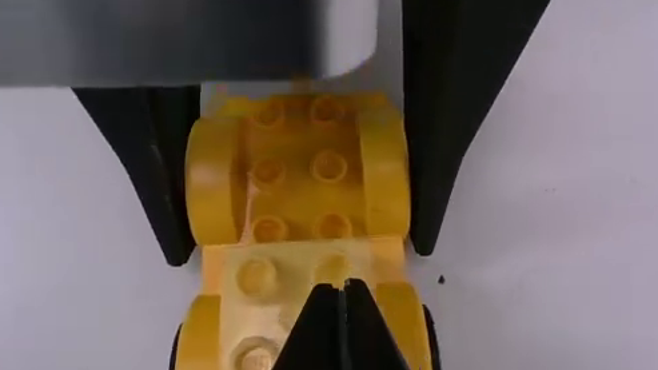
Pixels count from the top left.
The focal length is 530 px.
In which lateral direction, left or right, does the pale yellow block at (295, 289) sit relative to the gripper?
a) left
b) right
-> a)
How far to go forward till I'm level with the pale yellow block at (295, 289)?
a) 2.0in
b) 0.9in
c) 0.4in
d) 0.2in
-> b)
